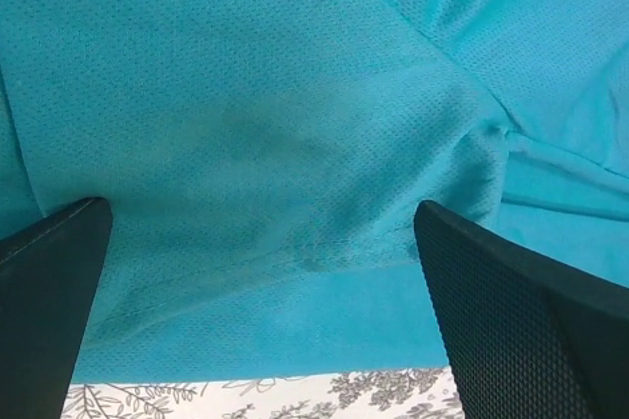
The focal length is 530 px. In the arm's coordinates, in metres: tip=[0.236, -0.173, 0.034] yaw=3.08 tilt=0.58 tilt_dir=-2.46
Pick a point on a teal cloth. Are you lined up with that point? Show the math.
Teal cloth: at (267, 36)
Where the gripper would land: (237, 188)
Error right in the picture ≈ 0.009 m
Error up in the picture ≈ 0.047 m
Picture right, in the arm's axes = (cos(yaw), sin(yaw)) = (cos(3.08), sin(3.08)) = (-0.998, 0.062)
Picture up, in the arm's axes = (-sin(yaw), cos(yaw)) = (-0.062, -0.998)
Move = error right · picture right + error up · picture up = 0.009 · (-0.998, 0.062) + 0.047 · (-0.062, -0.998) = (-0.012, -0.046) m
Target = tip + move = (0.236, -0.173) + (-0.012, -0.046) = (0.224, -0.219) m
Distance to move = √((-0.012)² + (-0.046)²) = 0.048 m
Lined up (within 0.02 m)? 0.048 ≥ 0.02, so no
